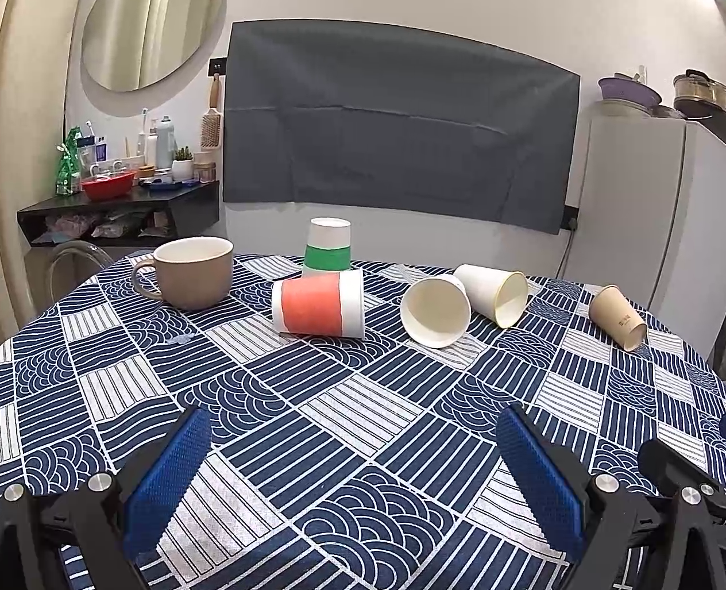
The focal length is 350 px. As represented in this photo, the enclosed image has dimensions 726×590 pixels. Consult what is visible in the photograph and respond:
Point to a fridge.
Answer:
(657, 234)

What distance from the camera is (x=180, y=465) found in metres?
0.081

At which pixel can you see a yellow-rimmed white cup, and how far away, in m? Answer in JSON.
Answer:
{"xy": [494, 292], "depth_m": 0.404}

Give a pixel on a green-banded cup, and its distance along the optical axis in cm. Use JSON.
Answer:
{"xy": [328, 245], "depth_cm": 45.1}

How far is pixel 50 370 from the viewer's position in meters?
0.239

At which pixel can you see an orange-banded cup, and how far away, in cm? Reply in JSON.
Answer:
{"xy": [319, 309], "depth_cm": 33.5}

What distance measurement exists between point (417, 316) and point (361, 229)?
30.48 inches

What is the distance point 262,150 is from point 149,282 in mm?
698

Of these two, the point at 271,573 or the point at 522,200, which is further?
the point at 522,200

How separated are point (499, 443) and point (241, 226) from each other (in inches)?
44.03

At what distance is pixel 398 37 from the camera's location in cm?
86.9

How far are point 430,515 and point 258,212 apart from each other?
41.27 inches

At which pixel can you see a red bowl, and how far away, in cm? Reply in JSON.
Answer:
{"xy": [108, 188], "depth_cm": 75.8}

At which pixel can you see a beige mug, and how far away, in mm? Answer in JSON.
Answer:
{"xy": [192, 280], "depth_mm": 357}

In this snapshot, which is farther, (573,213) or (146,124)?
(573,213)

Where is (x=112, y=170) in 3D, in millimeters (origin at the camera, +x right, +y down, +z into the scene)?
(-809, -415, 890)

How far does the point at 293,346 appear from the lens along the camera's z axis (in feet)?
1.131

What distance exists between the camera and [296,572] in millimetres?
141

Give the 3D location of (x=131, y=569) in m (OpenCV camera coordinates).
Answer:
(-0.041, 0.048, 0.038)

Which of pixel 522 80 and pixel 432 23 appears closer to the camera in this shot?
pixel 432 23

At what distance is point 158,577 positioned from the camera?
117 mm

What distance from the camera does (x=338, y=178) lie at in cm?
104.3

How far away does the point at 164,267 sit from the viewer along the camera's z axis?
13.63 inches
